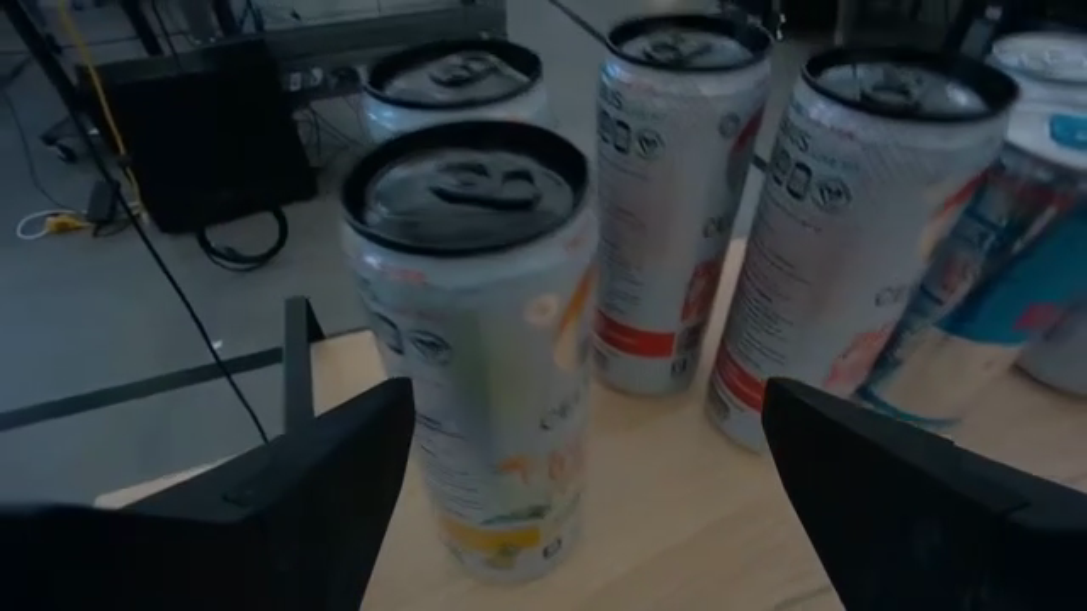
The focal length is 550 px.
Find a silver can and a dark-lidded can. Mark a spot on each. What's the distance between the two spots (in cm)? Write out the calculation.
Silver can: pixel (469, 214), depth ≈ 11.0 cm
Dark-lidded can: pixel (895, 116), depth ≈ 13.7 cm
Gap across the image ≈ 10.7 cm
Depth gap = 13.7 - 11.0 = 2.7 cm
Distance = √(gap across the image² + depth gap²) = √(10.7² + 2.7²) = 11.0 cm
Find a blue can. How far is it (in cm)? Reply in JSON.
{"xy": [1006, 277], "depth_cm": 18.1}
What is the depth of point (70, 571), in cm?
3.9
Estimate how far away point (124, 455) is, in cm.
138.4
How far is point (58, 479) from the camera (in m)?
1.348
